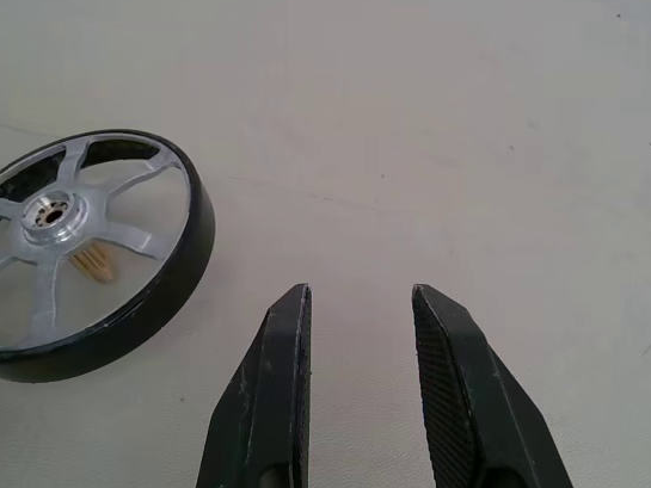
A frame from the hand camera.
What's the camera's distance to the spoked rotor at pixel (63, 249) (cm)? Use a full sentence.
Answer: Seen from the camera, the spoked rotor at pixel (63, 249) lies at a depth of 12.4 centimetres.
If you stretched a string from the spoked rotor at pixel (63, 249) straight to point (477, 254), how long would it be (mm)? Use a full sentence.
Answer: Measured in 3D, the distance from the spoked rotor at pixel (63, 249) to point (477, 254) is 148 millimetres.
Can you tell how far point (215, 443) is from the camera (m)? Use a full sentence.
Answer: Seen from the camera, point (215, 443) lies at a depth of 0.062 metres.
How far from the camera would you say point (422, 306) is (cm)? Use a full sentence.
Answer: The estimated depth of point (422, 306) from the camera is 9.4 centimetres.
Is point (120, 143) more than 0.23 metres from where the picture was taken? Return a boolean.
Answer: False
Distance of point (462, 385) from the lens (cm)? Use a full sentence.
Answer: The depth of point (462, 385) is 7.1 centimetres.
